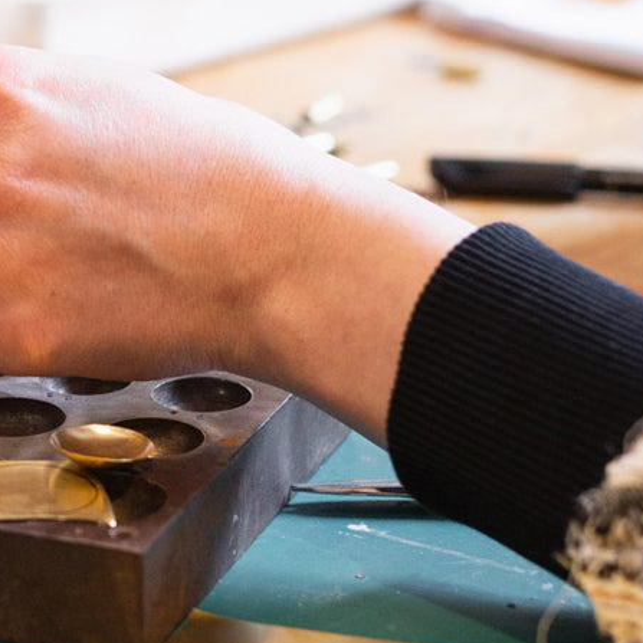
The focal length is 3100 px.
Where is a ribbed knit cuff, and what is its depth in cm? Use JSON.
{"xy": [524, 387], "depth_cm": 63.7}
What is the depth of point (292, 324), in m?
0.659
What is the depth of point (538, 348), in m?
0.638
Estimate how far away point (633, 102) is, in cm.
97.9
